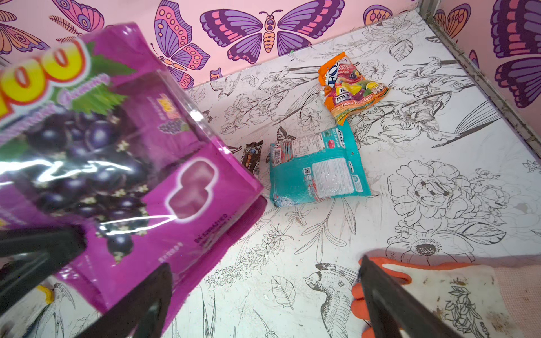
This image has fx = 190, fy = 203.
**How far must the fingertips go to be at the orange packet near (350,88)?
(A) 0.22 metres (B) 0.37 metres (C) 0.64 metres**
(B) 0.37 metres

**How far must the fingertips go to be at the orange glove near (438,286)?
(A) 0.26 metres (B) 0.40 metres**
(A) 0.26 metres

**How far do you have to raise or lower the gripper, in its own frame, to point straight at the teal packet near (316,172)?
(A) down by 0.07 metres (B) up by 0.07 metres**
(A) down by 0.07 metres

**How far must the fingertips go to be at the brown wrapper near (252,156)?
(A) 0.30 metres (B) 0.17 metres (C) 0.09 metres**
(A) 0.30 metres

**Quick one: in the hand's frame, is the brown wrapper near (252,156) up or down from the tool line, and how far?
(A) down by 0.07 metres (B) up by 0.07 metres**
(A) down by 0.07 metres

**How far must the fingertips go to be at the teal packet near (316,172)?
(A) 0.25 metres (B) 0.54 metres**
(A) 0.25 metres

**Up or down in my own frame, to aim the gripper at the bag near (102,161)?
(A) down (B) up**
(B) up

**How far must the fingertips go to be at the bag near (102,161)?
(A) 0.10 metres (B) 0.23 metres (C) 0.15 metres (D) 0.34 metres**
(A) 0.10 metres

